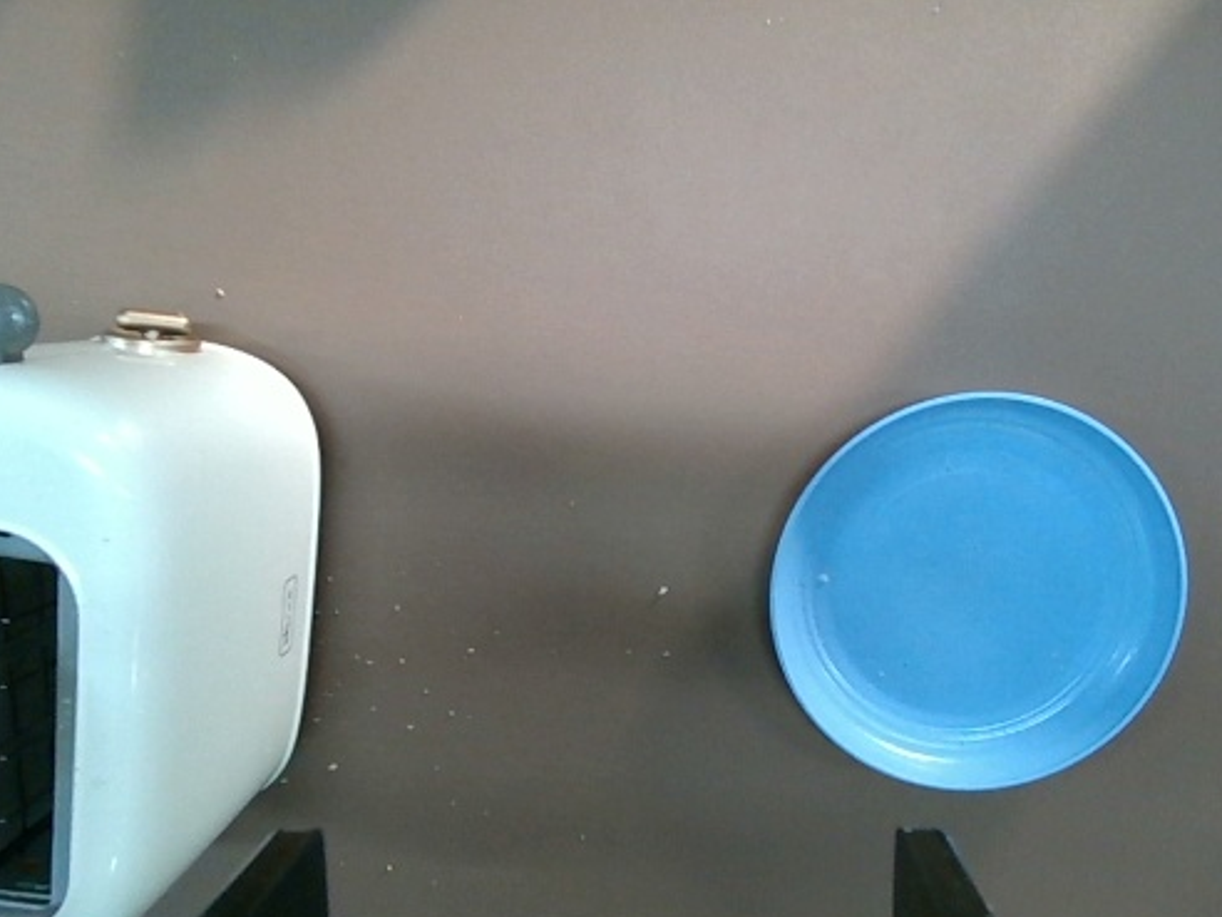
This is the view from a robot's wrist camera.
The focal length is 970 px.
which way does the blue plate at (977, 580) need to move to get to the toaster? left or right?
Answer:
Left
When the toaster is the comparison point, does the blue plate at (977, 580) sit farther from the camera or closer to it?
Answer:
Farther
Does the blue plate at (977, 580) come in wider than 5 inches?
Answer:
Yes
